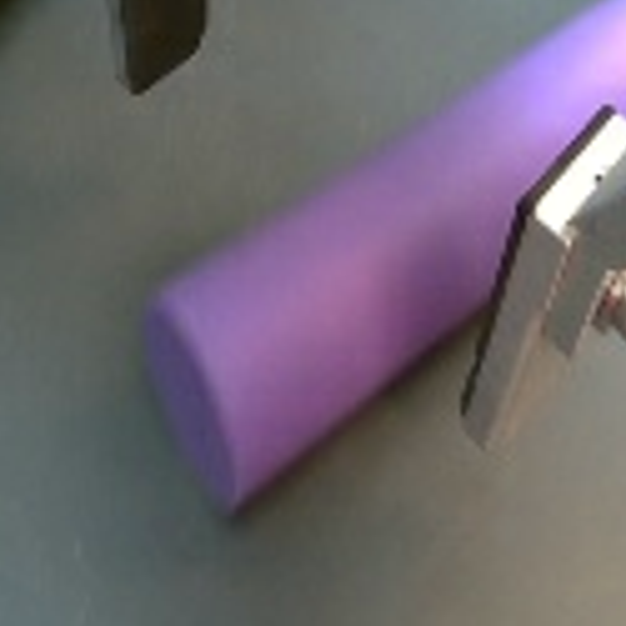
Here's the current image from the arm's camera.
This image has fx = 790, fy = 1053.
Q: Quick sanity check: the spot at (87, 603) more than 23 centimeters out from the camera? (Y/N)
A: N
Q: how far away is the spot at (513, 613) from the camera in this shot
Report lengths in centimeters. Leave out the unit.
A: 14.5
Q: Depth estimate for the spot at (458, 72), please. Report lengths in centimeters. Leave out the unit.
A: 22.4
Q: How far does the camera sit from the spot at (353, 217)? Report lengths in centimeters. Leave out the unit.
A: 14.5
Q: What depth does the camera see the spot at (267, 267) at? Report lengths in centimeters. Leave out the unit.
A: 13.6
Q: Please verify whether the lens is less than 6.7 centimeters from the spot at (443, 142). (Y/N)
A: N
